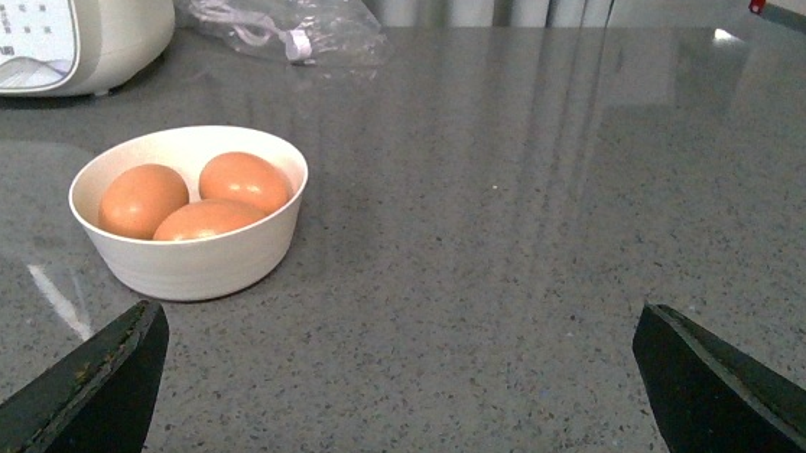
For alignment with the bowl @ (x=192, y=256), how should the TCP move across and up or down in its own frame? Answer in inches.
2.9 left, 3.1 down
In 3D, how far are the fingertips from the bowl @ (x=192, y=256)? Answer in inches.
6.5
